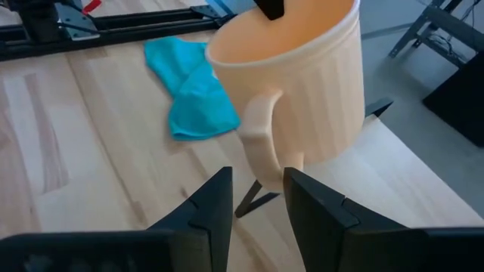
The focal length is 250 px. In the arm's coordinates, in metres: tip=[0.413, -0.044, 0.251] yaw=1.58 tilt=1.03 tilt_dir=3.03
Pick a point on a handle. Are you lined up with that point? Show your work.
Handle: pixel (261, 143)
Where the gripper would land if lowered vertically: below the image
Gap right in the image ~ -0.004 m
Gap up in the image ~ 0.010 m
Image right, in the arm's axes = (cos(yaw), sin(yaw)) = (cos(1.58), sin(1.58)) = (-0.009, 1.000)
Image up, in the arm's axes = (-sin(yaw), cos(yaw)) = (-1.000, -0.009)
Move = gap right * image right + gap up * image up = -0.004 * (-0.009, 1.000) + 0.010 * (-1.000, -0.009) = (-0.010, -0.004) m
Target = tip + move = (0.413, -0.044) + (-0.010, -0.004) = (0.403, -0.048) m
Distance to move = sqrt((-0.010)**2 + (-0.004)**2) = 0.011 m
Lined up (within 0.02 m)? 0.011 < 0.02, so yes
